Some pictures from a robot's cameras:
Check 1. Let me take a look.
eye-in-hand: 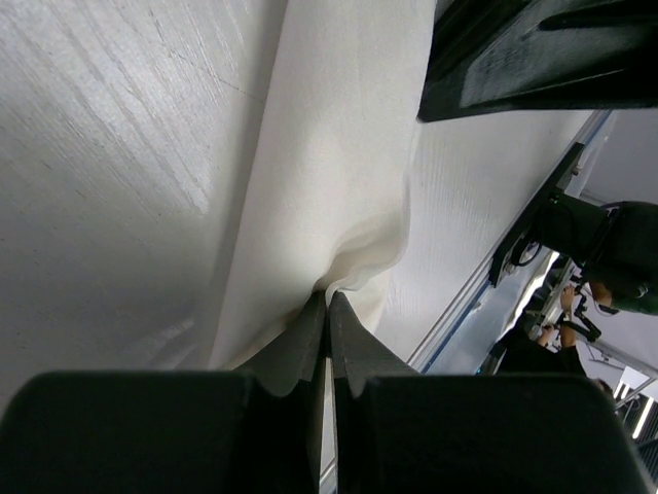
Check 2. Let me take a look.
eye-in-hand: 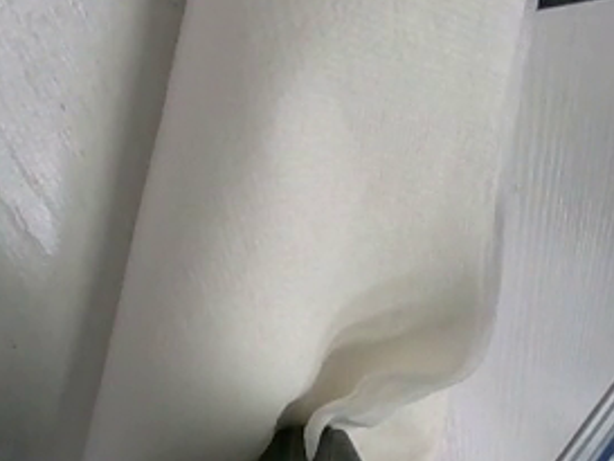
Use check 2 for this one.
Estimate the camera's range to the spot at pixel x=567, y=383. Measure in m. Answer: Roughly 0.316 meters
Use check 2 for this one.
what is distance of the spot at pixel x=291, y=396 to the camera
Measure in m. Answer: Roughly 0.131 meters
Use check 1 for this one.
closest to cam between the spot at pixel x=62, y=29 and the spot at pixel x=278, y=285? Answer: The spot at pixel x=62, y=29
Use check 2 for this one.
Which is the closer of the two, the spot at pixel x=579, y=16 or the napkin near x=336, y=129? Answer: The napkin near x=336, y=129
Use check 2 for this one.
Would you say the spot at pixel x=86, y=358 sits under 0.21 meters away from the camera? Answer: Yes
